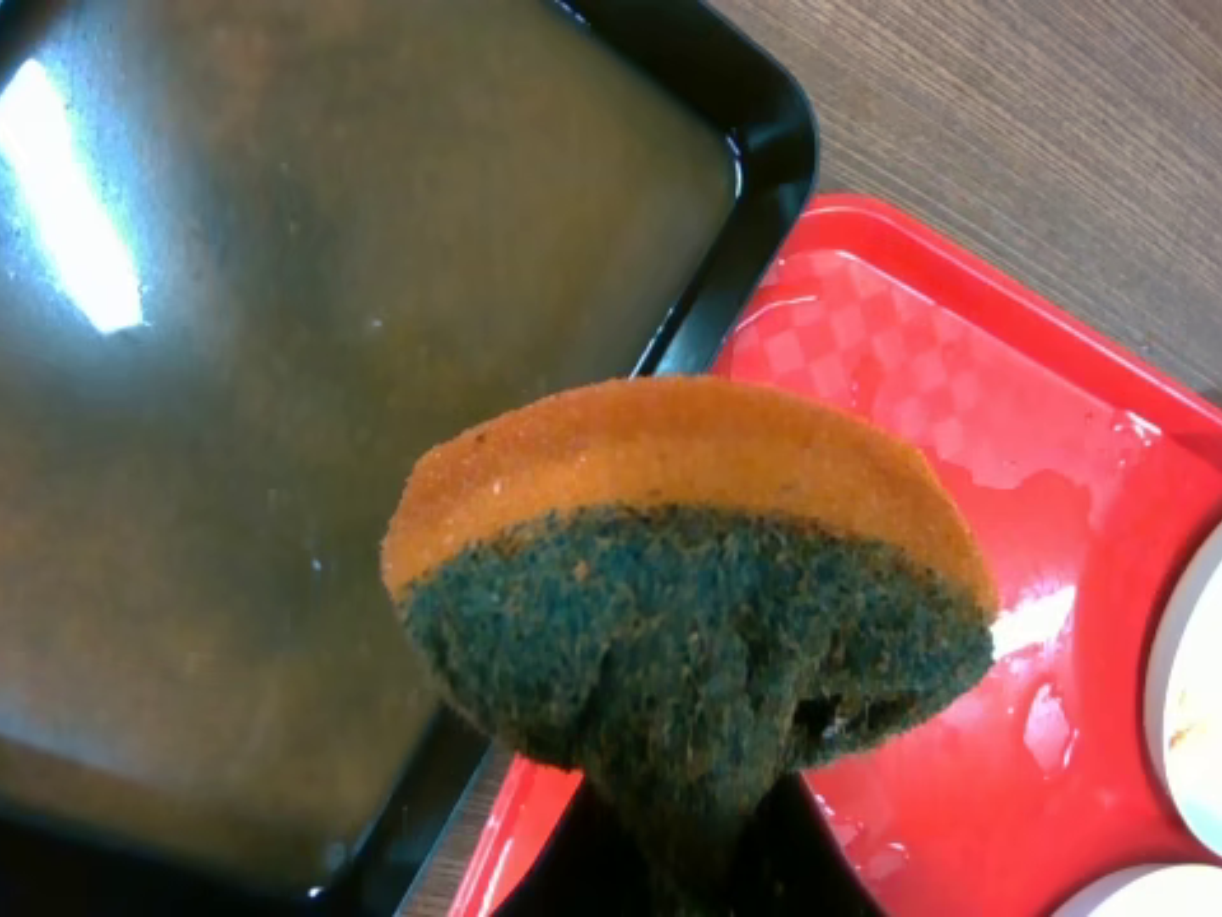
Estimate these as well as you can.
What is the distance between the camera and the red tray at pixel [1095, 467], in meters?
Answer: 0.314 meters.
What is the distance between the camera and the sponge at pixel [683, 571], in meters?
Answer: 0.066 meters.
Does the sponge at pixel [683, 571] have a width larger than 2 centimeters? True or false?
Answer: True.
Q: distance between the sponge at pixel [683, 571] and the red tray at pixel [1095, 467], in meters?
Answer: 0.291 meters.
